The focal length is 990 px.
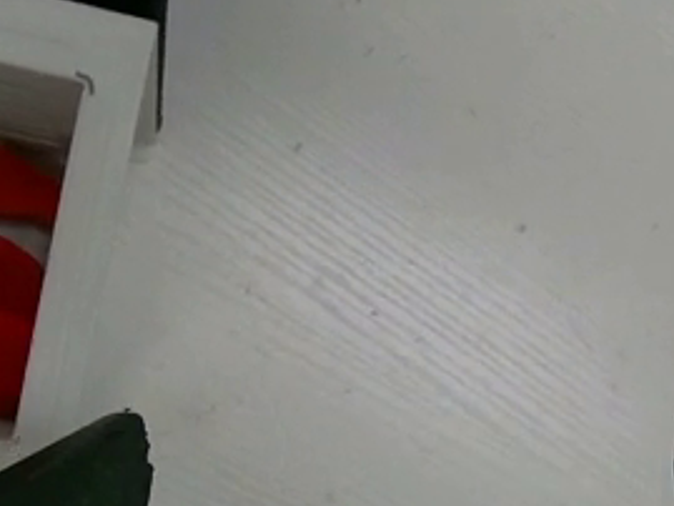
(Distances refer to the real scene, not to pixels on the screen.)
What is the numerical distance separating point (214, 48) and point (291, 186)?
2.12 inches

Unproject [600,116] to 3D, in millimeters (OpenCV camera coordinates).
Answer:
(102, -53, 376)

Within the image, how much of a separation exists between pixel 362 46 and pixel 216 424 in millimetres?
143

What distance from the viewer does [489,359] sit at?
1.175 feet

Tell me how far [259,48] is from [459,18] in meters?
0.076

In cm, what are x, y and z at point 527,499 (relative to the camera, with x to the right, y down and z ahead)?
(7.0, 9.1, 35.5)

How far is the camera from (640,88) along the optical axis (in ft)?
1.250

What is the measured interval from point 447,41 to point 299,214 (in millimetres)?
86

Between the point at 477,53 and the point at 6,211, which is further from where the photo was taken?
the point at 477,53

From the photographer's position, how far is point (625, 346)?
14.52 inches

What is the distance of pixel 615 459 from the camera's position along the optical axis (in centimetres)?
36.3

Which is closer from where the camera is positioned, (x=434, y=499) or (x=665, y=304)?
(x=434, y=499)

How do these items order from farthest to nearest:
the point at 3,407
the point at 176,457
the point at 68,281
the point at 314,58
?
the point at 314,58
the point at 176,457
the point at 3,407
the point at 68,281

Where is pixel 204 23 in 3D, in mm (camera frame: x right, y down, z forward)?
(-45, -78, 351)

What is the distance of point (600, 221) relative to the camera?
1.220ft

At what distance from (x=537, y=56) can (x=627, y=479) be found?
0.164 m

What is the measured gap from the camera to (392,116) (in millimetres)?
360

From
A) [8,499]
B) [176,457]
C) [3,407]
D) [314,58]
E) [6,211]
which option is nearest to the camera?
[8,499]

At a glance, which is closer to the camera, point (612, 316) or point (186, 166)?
point (186, 166)

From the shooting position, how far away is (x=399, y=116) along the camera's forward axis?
361mm

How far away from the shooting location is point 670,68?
1.262 feet

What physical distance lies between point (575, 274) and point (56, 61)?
8.65 inches

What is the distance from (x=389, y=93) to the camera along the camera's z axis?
1.185 ft
